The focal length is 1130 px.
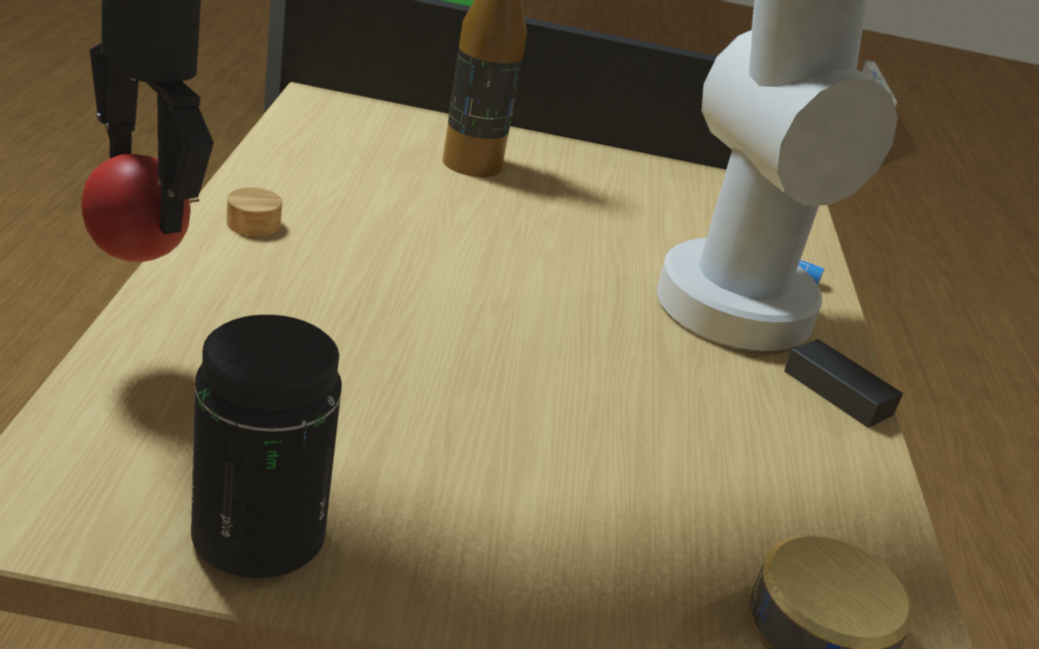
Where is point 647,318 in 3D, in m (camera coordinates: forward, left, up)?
(0.916, -0.103, 0.005)

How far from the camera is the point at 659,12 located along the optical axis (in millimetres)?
4654

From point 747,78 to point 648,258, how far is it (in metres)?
0.216

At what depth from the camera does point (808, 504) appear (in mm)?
745

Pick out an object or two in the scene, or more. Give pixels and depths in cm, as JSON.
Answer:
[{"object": "jar", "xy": [264, 444], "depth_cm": 55.2}, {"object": "can", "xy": [829, 598], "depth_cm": 62.0}]

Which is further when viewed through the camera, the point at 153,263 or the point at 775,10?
the point at 153,263

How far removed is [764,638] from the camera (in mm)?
628

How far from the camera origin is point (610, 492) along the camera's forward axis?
72.0 cm

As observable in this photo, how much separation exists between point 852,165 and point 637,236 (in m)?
0.248

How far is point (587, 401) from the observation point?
801 millimetres

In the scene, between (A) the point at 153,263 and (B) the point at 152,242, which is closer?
(B) the point at 152,242

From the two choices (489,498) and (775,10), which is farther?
(775,10)

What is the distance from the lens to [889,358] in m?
2.539

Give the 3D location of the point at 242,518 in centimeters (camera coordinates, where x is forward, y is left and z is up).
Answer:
(57.7, 14.1, -9.9)

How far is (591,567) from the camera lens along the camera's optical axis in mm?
659

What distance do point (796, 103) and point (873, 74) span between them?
3.044m

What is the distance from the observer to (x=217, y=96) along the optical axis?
312.6cm

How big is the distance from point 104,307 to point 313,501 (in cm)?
173.1
